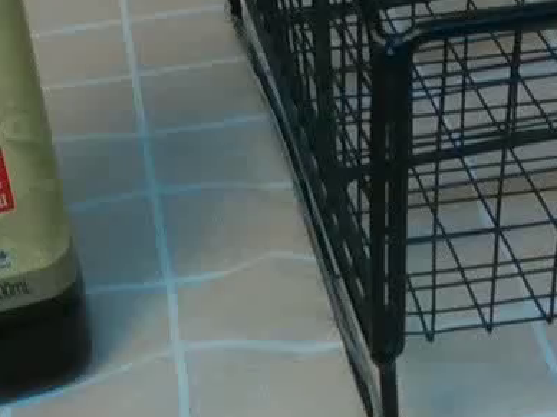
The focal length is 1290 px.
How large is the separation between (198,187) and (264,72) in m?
0.056

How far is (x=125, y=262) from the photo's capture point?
15.48 inches

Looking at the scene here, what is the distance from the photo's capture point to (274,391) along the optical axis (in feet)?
1.129

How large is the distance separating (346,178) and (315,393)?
0.227 feet

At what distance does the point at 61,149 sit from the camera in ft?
1.468

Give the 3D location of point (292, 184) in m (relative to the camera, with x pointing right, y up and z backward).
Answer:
(0.004, 0.008, -0.421)

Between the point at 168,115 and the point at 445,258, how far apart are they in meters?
0.126

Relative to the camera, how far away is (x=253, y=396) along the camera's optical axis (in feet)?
1.127

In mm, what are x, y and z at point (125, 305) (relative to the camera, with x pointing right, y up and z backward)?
(-45, -28, -377)

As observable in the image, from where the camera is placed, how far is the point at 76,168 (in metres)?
0.437

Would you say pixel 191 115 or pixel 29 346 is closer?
pixel 29 346

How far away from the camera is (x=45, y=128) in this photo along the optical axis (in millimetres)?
306

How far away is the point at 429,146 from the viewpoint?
0.418m

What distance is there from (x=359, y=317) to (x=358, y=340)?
0.018 metres

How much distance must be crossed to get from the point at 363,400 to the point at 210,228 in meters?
0.092

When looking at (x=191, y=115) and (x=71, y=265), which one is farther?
(x=191, y=115)

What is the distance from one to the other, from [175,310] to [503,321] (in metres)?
0.093

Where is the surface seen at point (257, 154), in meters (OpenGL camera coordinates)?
(-0.007, 0.018, -0.437)

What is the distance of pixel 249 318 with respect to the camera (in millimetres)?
369

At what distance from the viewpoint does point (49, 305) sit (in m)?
0.328
